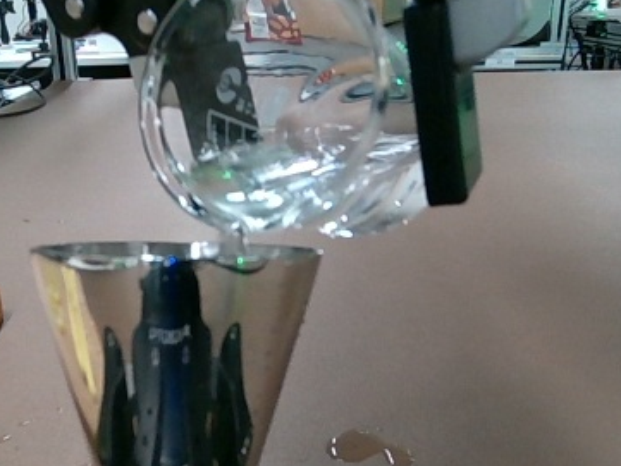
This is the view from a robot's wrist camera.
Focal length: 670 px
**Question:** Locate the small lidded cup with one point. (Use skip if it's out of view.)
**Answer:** skip

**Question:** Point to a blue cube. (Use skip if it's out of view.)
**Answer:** skip

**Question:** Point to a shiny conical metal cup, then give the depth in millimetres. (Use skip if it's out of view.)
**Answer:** (174,320), 93 millimetres

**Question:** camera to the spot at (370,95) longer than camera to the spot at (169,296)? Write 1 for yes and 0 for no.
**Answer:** 1

